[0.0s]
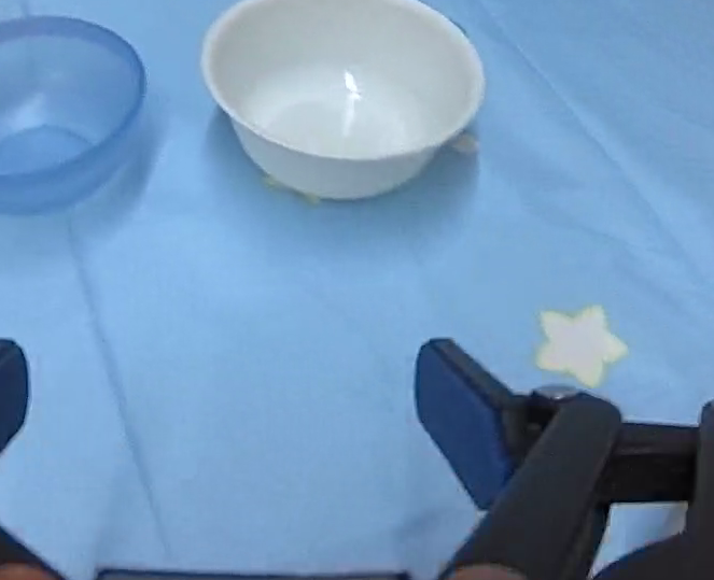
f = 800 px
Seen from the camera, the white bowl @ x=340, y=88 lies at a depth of 368mm.
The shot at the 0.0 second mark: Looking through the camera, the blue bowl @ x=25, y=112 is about 339mm away.
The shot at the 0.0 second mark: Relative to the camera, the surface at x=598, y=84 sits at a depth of 405mm.
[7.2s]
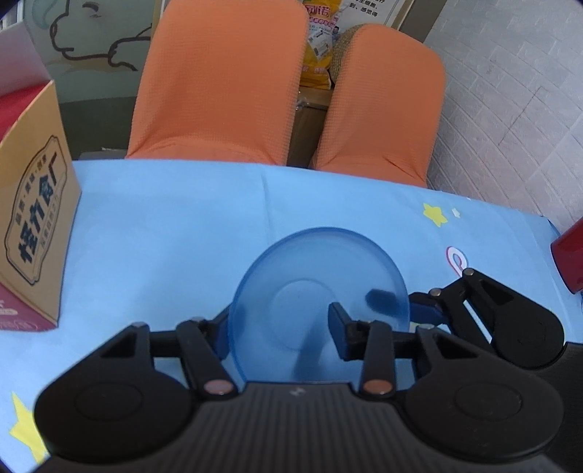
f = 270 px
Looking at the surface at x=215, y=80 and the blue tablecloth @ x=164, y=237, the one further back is the surface at x=215, y=80.
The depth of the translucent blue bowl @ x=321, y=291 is 161mm.
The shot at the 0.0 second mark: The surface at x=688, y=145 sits 385mm from the camera.
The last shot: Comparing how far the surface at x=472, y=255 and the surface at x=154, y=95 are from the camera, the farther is the surface at x=154, y=95.
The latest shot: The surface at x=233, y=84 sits 517mm from the camera.
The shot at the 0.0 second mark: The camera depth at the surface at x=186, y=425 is 268mm.
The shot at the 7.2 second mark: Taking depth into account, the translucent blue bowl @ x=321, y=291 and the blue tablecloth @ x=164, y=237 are 118mm apart.
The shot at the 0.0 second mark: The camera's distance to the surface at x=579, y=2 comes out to 451mm.
